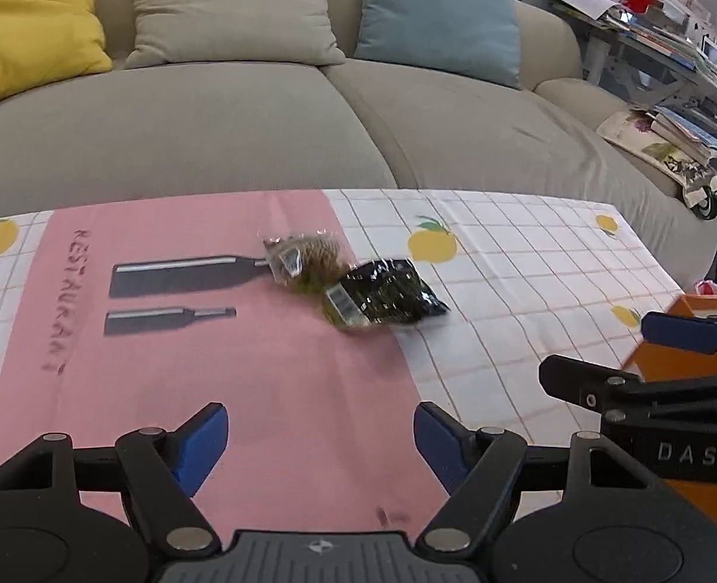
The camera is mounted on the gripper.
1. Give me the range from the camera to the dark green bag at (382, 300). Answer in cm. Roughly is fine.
approximately 33 cm
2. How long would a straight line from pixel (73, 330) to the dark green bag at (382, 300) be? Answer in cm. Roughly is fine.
approximately 23 cm
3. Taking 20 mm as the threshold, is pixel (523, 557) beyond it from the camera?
yes
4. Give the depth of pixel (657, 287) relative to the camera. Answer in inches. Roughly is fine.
approximately 19 in
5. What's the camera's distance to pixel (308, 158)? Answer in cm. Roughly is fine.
approximately 53 cm
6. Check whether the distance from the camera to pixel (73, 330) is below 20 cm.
no
